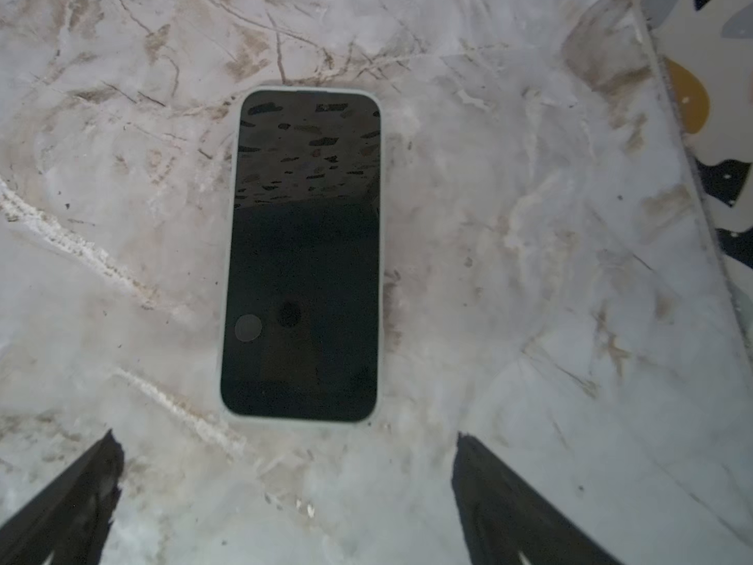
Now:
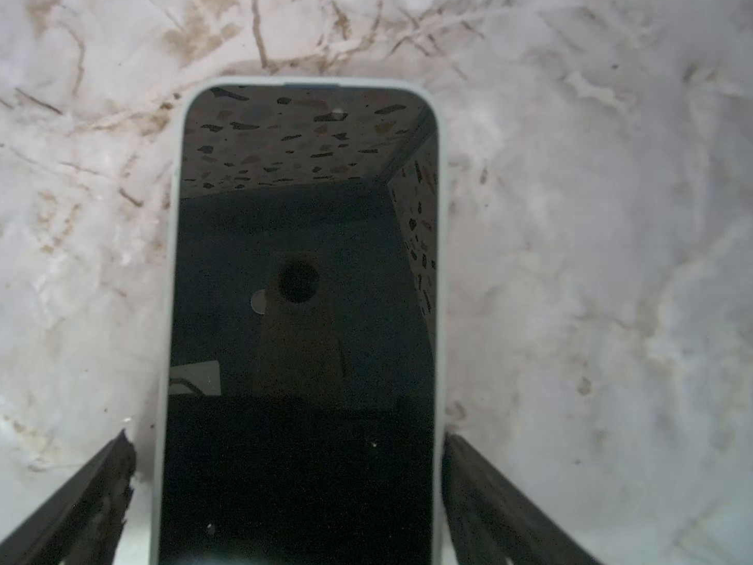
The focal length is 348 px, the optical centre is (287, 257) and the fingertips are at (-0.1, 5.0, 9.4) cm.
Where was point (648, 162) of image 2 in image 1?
[503, 139]
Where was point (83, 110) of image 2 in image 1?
[178, 104]
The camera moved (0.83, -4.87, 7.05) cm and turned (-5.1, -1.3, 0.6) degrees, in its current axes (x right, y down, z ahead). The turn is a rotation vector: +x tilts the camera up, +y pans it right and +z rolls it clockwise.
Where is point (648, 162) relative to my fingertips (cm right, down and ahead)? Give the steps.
In image 1: (503, 139)
Lens distortion: small
With the camera's turn undone = (503, 139) rotated by (5.1, 1.3, -0.6) degrees = (521, 99)
Shift in x = 521 - 648 = -127 px
Pixels from centre = 521 - 287 = 234 px
Depth = (focal length * move right - pixels from centre * move ahead) / shift = (348 * 0.83 - 234 * 7.05) / (-127) = (288.84 - 1649.7) / (-127) = -1360.86 / (-127) = 10.7 cm
Right of the camera: about 11.2 cm
Down from the camera: about -2.8 cm
From the fingertips = (right, down, depth) - fingertips = (11.2, -2.8, 10.7) - (-0.1, 5.0, 9.4) = (11.3, -7.8, 1.3) cm
Would closing now pinch that exact spot? no
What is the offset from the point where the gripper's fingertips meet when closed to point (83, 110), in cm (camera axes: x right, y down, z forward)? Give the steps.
In image 1: (178, 104)
Lens distortion: small
With the camera's turn undone = (178, 104) rotated by (5.1, 1.3, -0.6) degrees = (180, 68)
Shift in x = 180 - 83 = 97 px
Pixels from centre = 180 - 287 = -107 px
Depth = (focal length * move right - pixels from centre * move ahead) / shift = (348 * 0.83 - (-107) * 7.05) / 97 = (288.84 - (-754.35)) / 97 = 1043.19 / 97 = 10.8 cm
Right of the camera: about -6.4 cm
Down from the camera: about -4.2 cm
From the fingertips = (right, down, depth) - fingertips = (-6.4, -4.2, 10.8) - (-0.1, 5.0, 9.4) = (-6.3, -9.2, 1.4) cm
Would closing now pinch that exact spot? no
